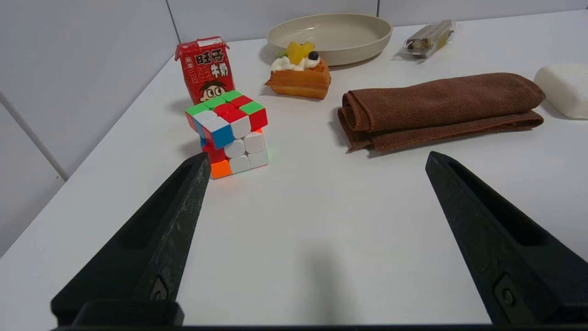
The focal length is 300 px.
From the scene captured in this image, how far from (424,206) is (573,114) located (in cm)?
21.3

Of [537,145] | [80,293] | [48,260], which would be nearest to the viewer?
[80,293]

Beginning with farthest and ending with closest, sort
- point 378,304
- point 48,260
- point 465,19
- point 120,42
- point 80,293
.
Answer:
point 465,19, point 120,42, point 48,260, point 378,304, point 80,293

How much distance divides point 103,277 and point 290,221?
17.9 centimetres

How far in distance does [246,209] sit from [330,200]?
0.071m

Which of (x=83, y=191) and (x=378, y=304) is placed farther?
(x=83, y=191)

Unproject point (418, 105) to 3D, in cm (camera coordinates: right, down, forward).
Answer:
(12.3, -5.6, 28.5)

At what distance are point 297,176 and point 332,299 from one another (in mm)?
118

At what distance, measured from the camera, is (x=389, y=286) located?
0.624 feet

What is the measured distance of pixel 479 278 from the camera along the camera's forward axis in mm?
86

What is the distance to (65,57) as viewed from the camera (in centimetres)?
31.7

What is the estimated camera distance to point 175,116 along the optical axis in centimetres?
38.5

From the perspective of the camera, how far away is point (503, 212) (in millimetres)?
84

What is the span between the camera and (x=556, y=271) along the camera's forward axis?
2.60 inches

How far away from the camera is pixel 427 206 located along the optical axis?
236mm

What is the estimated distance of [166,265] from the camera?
3.05 inches

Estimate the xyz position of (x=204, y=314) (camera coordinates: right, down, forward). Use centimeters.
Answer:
(-5.5, 9.6, 18.7)

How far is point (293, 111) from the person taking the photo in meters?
0.369

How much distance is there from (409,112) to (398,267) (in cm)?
14.8

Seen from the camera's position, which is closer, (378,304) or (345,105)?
(378,304)

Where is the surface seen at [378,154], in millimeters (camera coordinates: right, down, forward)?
(85, -9, 290)

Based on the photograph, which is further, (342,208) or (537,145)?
(537,145)

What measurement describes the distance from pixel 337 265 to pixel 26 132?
0.979ft
